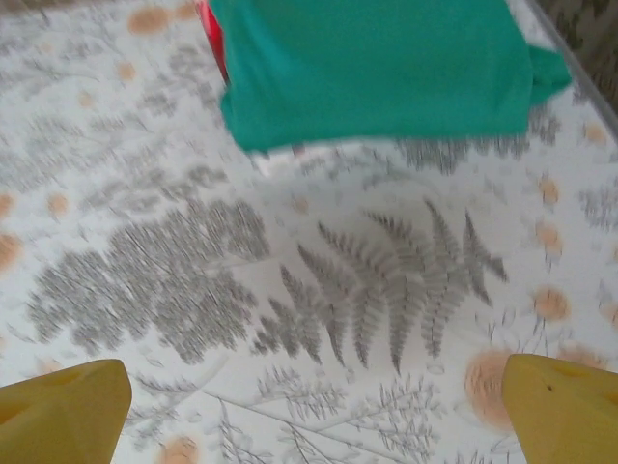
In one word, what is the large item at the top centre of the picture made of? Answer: Fabric
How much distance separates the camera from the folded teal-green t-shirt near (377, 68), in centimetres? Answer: 23.0 cm
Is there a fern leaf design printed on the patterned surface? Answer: Yes, a grey fern leaf design is printed on the surface.
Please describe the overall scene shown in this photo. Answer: A green piece of folded fabric, with a bit of red showing at its left edge, lies on a white surface decorated with grey plant prints and orange spots. Two yellowish gripper fingers enter the view from the lower left and lower right corners. The image is somewhat blurry.
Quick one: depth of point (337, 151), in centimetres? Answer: 27.1 cm
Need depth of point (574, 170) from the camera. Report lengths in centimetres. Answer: 25.2 cm
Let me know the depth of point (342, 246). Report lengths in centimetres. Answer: 23.9 cm
